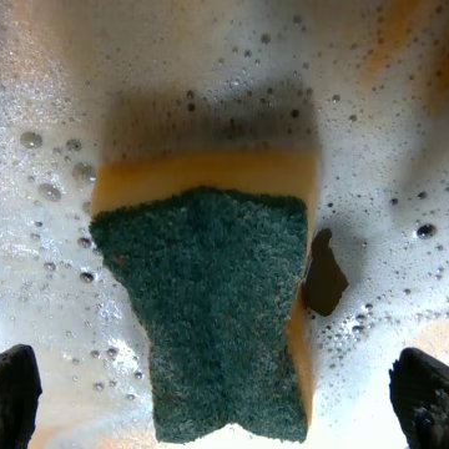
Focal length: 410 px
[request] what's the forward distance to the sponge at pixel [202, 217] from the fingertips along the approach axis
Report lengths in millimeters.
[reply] 11
